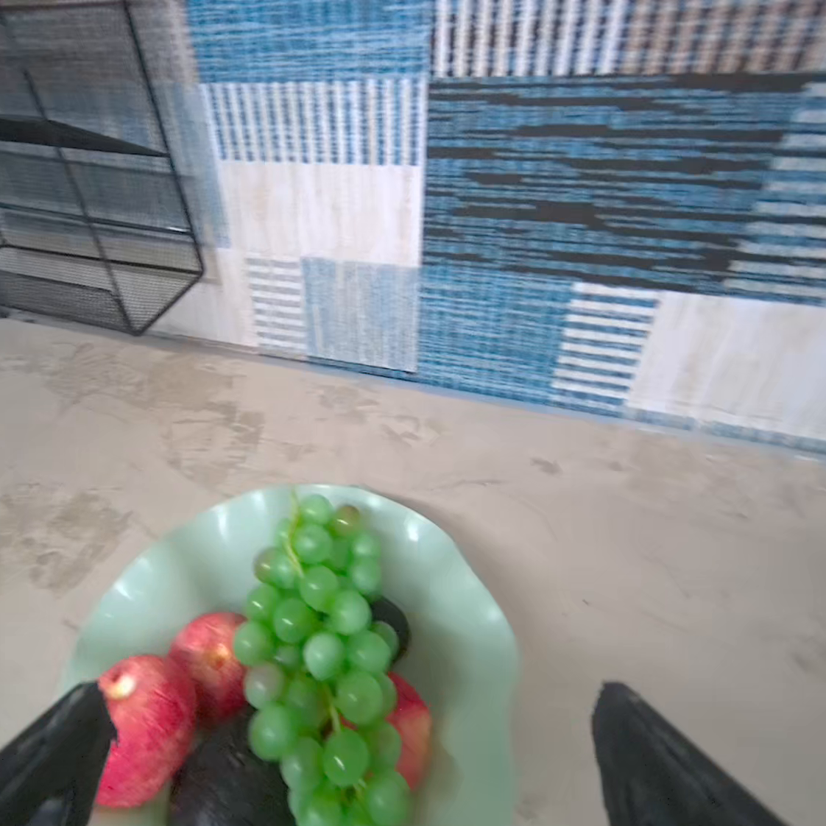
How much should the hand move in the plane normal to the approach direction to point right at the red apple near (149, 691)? Left by 0.088 m, down by 0.107 m.
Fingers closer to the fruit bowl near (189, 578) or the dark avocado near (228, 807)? The dark avocado.
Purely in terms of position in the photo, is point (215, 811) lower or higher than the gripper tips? Lower.
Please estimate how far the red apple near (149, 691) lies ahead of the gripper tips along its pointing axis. 0.089 m.
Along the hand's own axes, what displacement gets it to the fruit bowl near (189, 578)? Left by 0.098 m, down by 0.127 m, forward by 0.180 m.
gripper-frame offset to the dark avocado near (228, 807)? Left by 0.051 m, down by 0.141 m, forward by 0.062 m.
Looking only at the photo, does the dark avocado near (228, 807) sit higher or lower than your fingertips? Lower.
